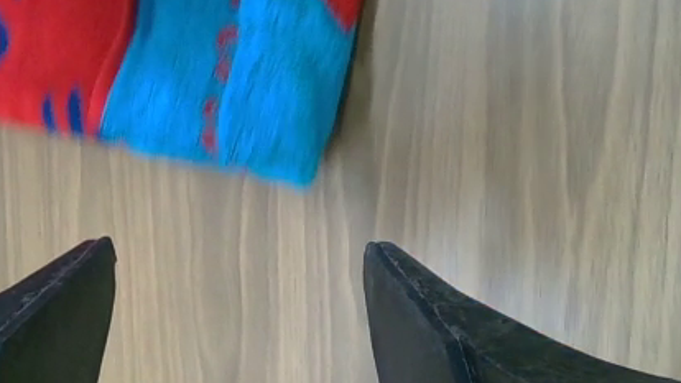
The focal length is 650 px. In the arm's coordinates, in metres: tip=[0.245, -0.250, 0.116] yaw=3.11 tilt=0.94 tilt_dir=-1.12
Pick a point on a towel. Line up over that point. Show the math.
Towel: pixel (157, 50)
Where the gripper would land: (393, 203)
Offset right in the image ≈ -0.088 m
Offset up in the image ≈ 0.058 m
Image right, in the arm's axes = (cos(yaw), sin(yaw)) = (cos(3.11), sin(3.11)) = (-1.000, 0.032)
Image up, in the arm's axes = (-sin(yaw), cos(yaw)) = (-0.032, -1.000)
Move = offset right * image right + offset up * image up = -0.088 * (-1.000, 0.032) + 0.058 * (-0.032, -1.000) = (0.086, -0.061) m
Goal = tip + move = (0.245, -0.250) + (0.086, -0.061) = (0.331, -0.311) m
Length of the move = sqrt(0.086^2 + (-0.061)^2) = 0.105 m
Lined up before the move (within 0.02 m)? 0.105 >= 0.02, so no
